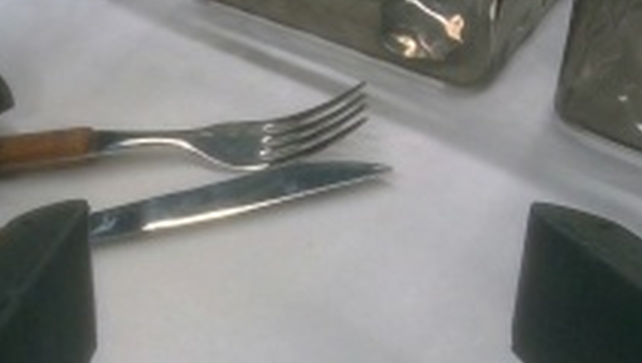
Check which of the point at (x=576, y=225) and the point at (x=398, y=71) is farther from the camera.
That would be the point at (x=398, y=71).
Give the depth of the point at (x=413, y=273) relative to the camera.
I'd estimate 20.2 cm.
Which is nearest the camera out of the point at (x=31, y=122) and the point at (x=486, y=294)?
That's the point at (x=486, y=294).
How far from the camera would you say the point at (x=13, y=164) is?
24.3 cm, roughly.
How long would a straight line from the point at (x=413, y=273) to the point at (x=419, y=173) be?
3.9 cm
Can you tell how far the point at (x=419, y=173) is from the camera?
Roughly 22.5 cm.
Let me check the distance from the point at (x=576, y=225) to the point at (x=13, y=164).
Estimated: 21.5 cm.
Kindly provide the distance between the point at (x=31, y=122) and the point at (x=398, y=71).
It's about 15.3 cm.
